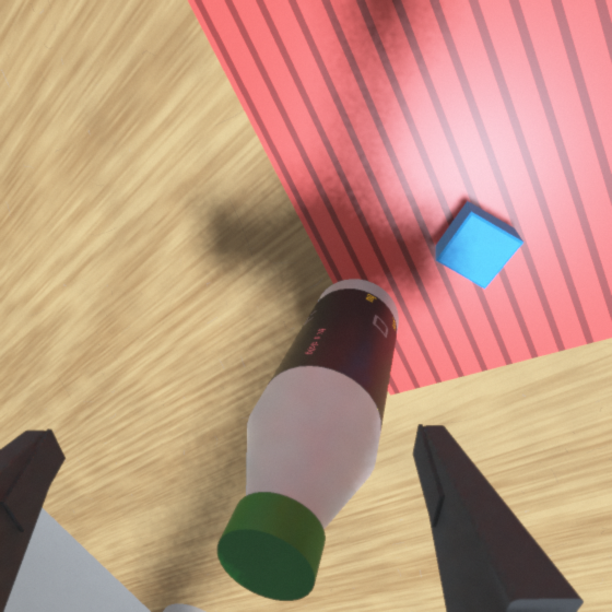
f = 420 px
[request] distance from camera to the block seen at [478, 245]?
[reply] 0.198 meters
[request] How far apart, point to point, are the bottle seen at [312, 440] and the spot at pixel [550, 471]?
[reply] 0.213 meters
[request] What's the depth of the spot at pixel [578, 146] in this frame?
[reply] 0.195 meters
